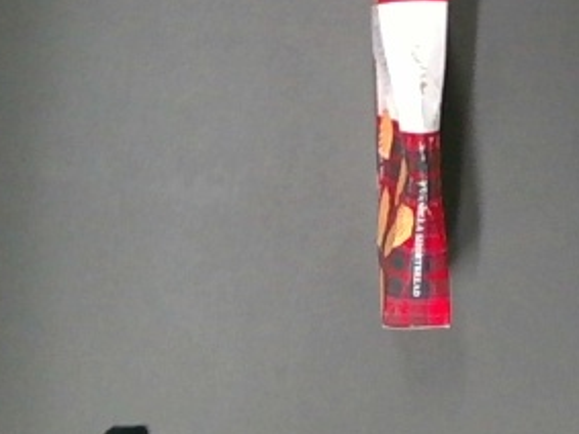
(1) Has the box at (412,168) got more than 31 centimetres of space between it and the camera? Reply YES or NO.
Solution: YES
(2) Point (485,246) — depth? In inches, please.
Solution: 22.0 inches
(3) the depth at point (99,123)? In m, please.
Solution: 0.574 metres
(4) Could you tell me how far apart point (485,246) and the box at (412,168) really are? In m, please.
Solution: 0.147 metres
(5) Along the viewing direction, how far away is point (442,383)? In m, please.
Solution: 0.588 metres
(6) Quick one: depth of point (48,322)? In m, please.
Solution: 0.614 metres
